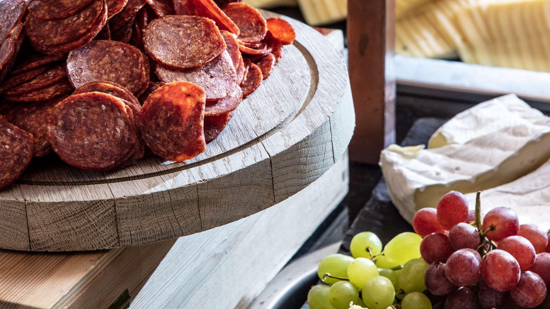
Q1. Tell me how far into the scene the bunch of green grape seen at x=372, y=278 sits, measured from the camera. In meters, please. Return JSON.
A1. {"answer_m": 0.849}

